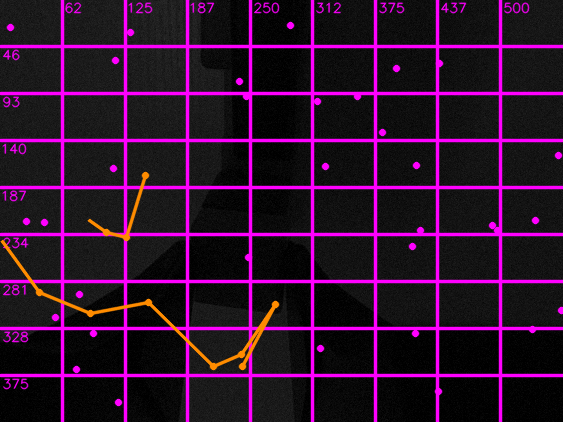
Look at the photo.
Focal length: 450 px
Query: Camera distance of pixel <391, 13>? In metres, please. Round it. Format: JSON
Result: {"value_m": 0.17}
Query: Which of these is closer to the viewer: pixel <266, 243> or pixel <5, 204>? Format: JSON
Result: {"value": "pixel <266, 243>"}
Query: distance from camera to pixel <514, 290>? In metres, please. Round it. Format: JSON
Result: {"value_m": 0.24}
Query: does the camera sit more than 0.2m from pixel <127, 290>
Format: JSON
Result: {"value": false}
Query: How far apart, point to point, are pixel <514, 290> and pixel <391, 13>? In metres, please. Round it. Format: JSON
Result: {"value_m": 0.16}
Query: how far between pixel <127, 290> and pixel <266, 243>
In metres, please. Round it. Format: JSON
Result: {"value_m": 0.05}
